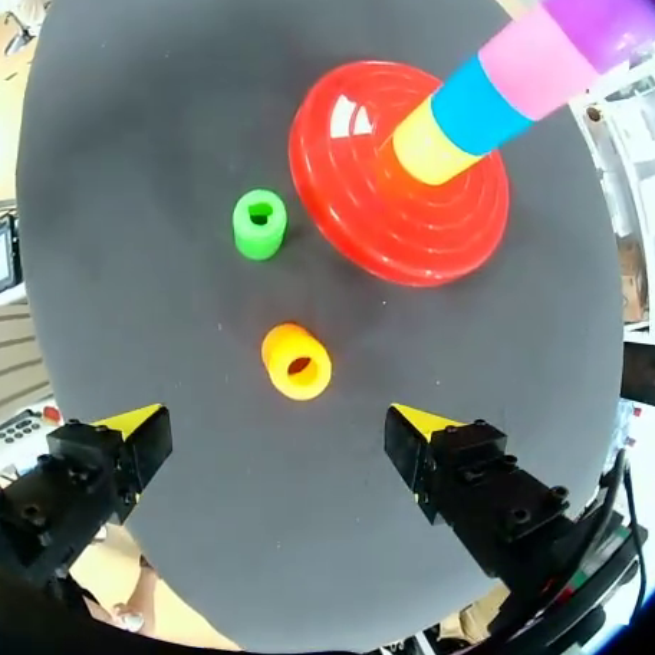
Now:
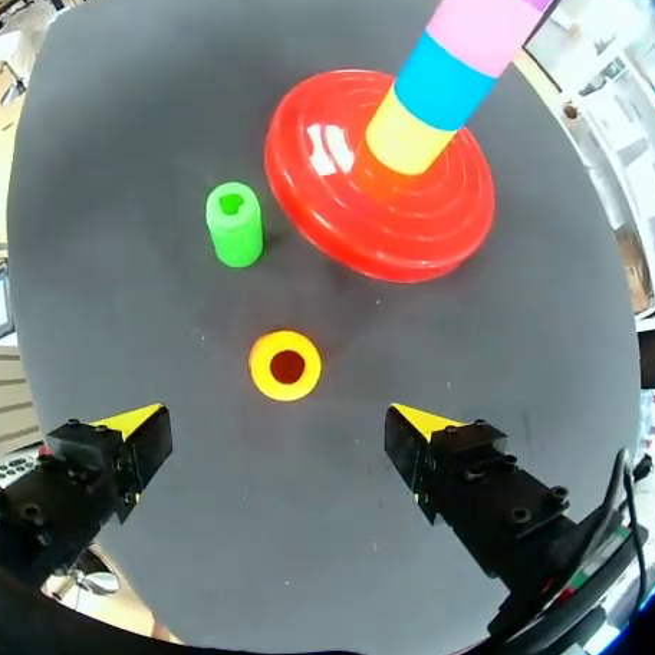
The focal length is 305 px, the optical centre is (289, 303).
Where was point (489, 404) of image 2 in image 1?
[474, 404]
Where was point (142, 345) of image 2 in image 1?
[157, 331]
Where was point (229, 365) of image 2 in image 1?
[241, 357]
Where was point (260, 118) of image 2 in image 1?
[284, 103]
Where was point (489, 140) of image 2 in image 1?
[510, 146]
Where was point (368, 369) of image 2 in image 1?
[368, 365]
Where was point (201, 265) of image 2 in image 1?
[218, 255]
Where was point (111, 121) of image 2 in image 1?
[125, 94]
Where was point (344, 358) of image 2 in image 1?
[350, 355]
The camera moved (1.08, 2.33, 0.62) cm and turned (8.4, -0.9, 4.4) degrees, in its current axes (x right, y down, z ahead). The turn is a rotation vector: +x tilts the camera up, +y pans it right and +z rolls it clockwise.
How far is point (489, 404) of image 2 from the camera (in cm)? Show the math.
In image 1: (474, 404)
Lens distortion: too large to triangulate
Estimated depth ≈ 17.8 cm
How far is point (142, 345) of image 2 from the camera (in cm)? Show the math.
In image 1: (157, 331)
Lens distortion: too large to triangulate
Estimated depth ≈ 16.2 cm
